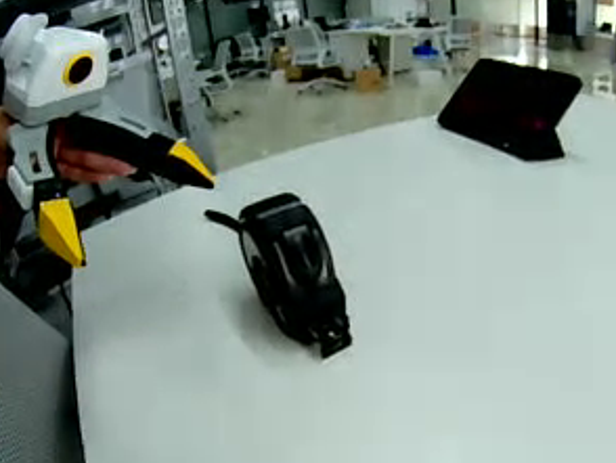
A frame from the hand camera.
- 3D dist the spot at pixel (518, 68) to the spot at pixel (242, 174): 44.0 centimeters
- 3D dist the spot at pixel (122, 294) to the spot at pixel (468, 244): 31.8 centimeters
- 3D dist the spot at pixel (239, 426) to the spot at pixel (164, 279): 20.8 centimeters
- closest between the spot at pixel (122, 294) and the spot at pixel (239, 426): the spot at pixel (239, 426)
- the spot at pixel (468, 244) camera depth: 35.2 centimeters
